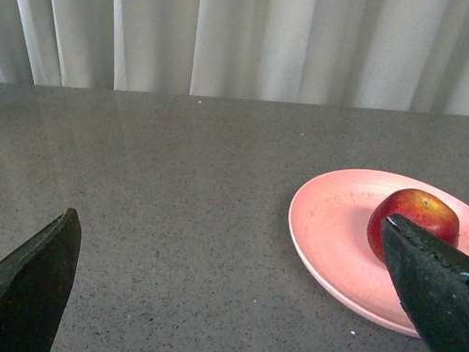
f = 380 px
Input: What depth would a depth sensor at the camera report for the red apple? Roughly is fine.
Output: Roughly 0.36m.
